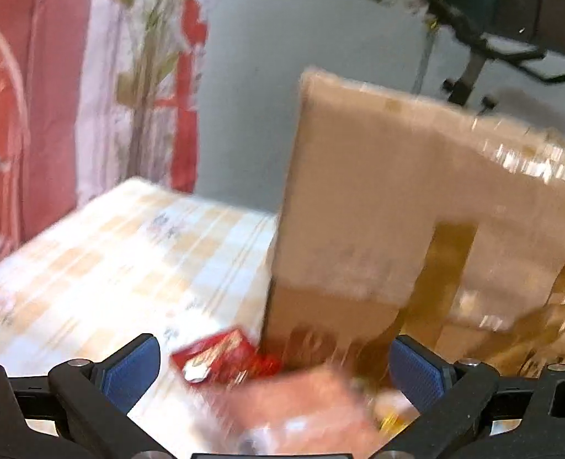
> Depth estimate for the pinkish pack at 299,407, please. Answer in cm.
About 23.3 centimetres.
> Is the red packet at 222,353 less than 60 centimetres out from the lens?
Yes.
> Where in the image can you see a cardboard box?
446,222
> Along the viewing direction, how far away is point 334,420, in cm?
About 22.5 centimetres.
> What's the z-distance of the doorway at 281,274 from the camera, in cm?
Not in this picture.
